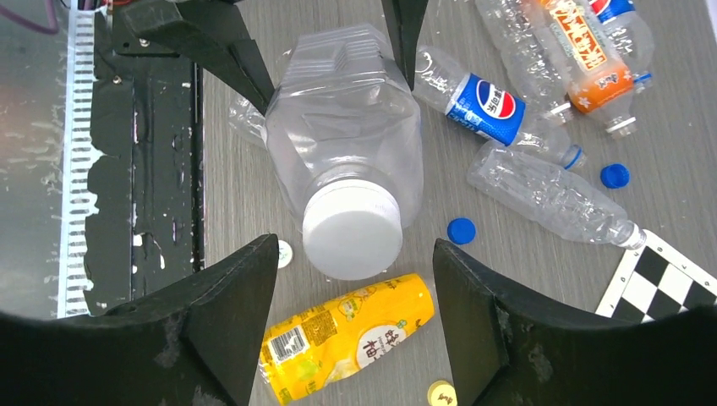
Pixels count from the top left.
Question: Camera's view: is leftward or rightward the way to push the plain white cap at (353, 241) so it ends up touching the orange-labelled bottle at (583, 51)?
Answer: Rightward

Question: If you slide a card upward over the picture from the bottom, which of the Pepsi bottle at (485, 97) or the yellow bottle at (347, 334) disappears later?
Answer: The Pepsi bottle

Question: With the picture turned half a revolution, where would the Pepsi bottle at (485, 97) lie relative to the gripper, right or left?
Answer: Left

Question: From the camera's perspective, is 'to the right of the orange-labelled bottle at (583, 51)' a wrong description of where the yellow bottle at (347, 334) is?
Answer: Yes

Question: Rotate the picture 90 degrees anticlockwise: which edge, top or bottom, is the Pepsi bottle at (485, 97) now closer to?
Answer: Top

